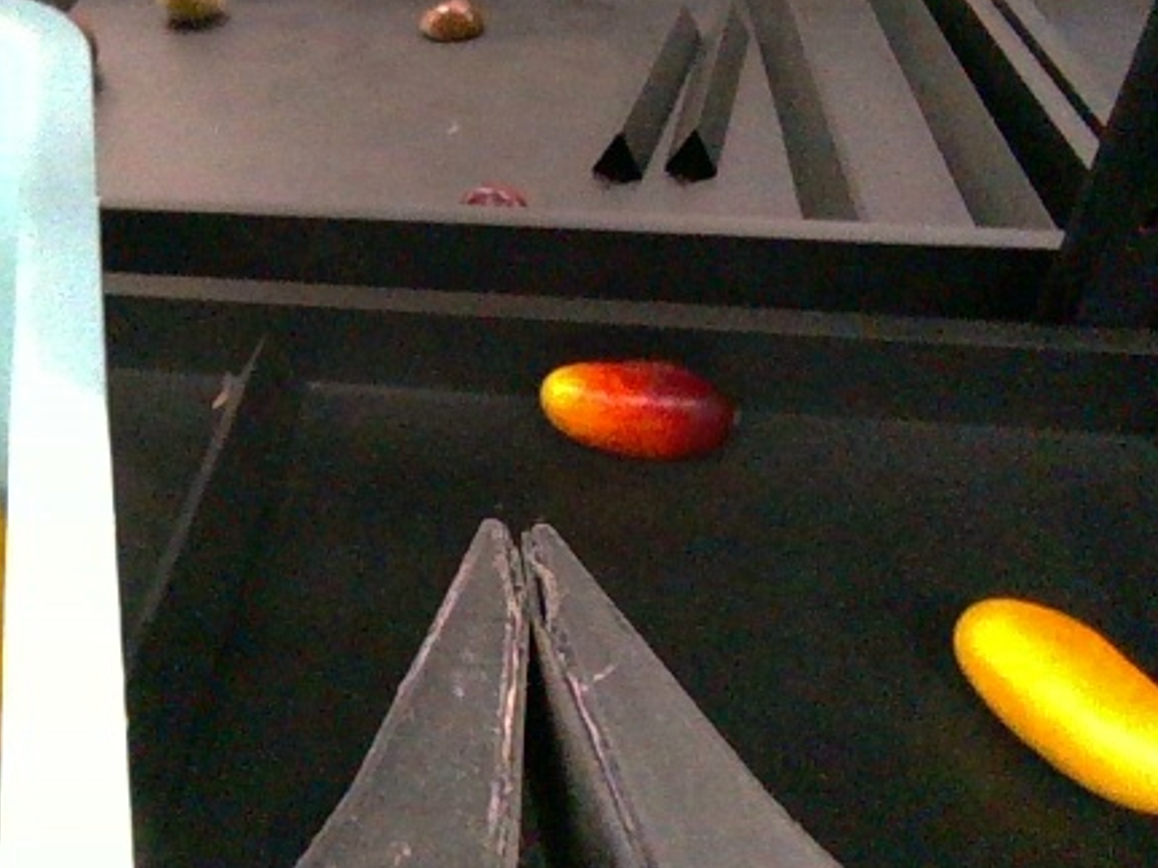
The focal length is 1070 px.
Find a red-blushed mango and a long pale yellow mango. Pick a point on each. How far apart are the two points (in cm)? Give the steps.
Red-blushed mango: at (638, 404), depth ≈ 69.1 cm
Long pale yellow mango: at (1092, 702), depth ≈ 50.3 cm
Gap in the image plane ≈ 22.1 cm
Depth gap = 69.1 − 50.3 = 18.8 cm
Straight-line distance = √(gap in the image plane² + depth gap²) = √(22.1² + 18.8²) = 29.0 cm
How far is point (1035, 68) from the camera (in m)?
1.022
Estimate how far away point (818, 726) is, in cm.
55.0
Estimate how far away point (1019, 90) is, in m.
1.001
